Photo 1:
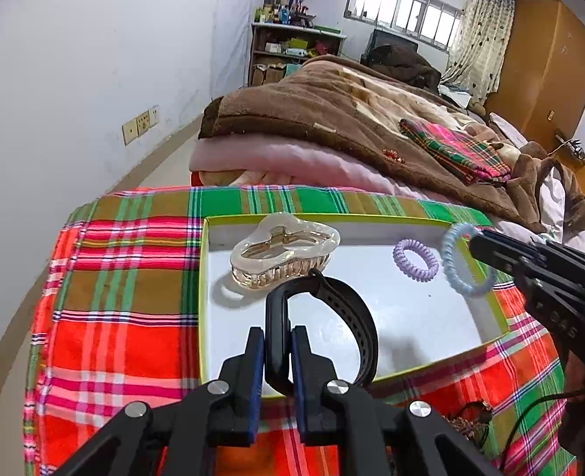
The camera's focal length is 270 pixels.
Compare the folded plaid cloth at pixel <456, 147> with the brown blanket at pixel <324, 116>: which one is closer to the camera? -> The brown blanket
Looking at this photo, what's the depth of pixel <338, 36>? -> ~1.721 metres
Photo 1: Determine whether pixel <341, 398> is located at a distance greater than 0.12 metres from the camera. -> No
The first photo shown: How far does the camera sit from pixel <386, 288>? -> ~0.244 metres
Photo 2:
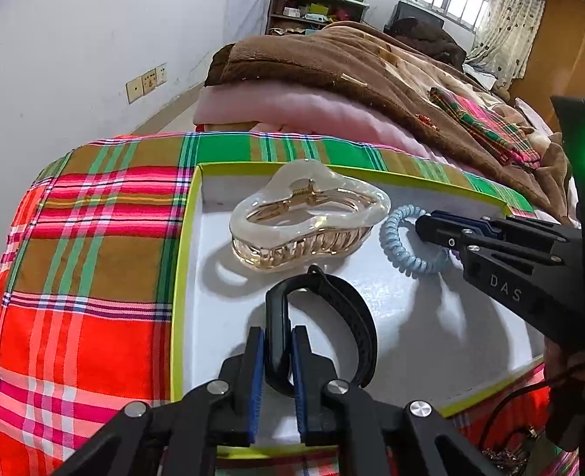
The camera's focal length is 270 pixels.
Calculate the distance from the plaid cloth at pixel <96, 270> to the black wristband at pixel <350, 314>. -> ~0.148 metres
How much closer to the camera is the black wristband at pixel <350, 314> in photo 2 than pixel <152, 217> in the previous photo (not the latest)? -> 0.123 metres
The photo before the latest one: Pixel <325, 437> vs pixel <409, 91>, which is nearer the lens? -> Pixel <325, 437>
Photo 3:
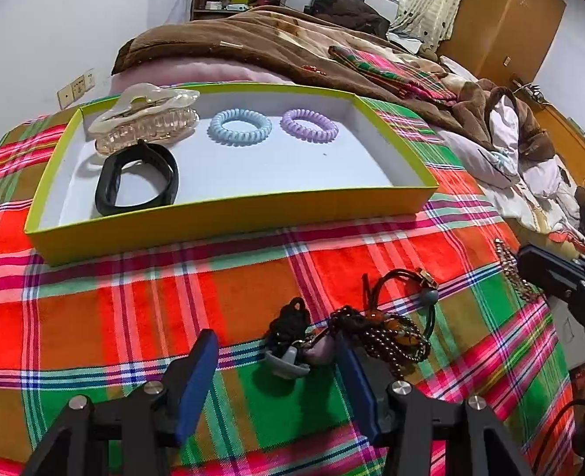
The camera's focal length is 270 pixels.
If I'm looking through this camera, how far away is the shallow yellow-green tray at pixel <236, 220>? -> ~0.145 metres
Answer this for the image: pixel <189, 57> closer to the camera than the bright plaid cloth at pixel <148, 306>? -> No
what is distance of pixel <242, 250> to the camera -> ~0.152 metres
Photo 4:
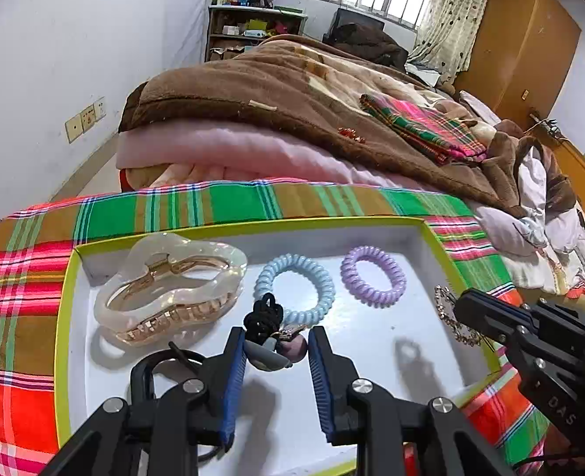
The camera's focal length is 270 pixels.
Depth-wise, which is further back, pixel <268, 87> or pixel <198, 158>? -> Pixel <268, 87>
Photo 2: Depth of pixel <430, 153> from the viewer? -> ~0.381 metres
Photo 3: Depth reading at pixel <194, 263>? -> ~0.140 metres
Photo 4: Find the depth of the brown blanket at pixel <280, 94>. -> ~0.413 metres
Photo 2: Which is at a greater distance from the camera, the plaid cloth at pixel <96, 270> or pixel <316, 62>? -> Pixel <316, 62>
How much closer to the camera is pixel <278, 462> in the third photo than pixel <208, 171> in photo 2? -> 0.068 metres
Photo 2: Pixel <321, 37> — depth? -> ~0.500 metres
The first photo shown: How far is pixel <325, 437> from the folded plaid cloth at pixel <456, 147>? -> ~0.867 metres
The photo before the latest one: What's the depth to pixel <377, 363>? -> ~0.088 metres
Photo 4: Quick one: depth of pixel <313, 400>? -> ~0.138 metres
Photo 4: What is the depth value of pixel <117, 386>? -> ~0.114 metres
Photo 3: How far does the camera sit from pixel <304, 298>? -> ~0.143 metres
